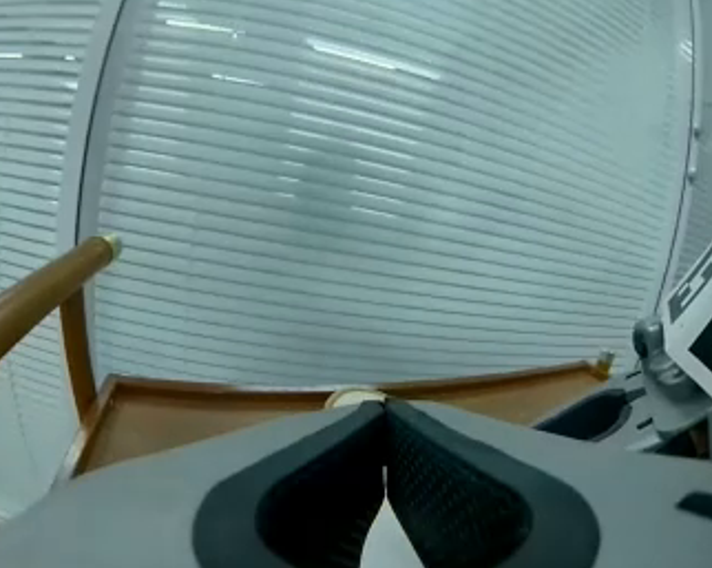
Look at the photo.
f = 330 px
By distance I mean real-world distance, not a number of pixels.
The segment joining point (337, 306) and point (295, 352) has a length of 100 mm.
The segment joining point (226, 272) and point (587, 29) has a length of 727 mm.
The segment joining point (275, 87) and point (131, 169) has a length of 225 mm.
Point (275, 87) has a depth from the camera of 383 mm.
The photo places point (226, 272) at a depth of 464 mm.
The range from the camera to point (131, 169) is 390 mm.
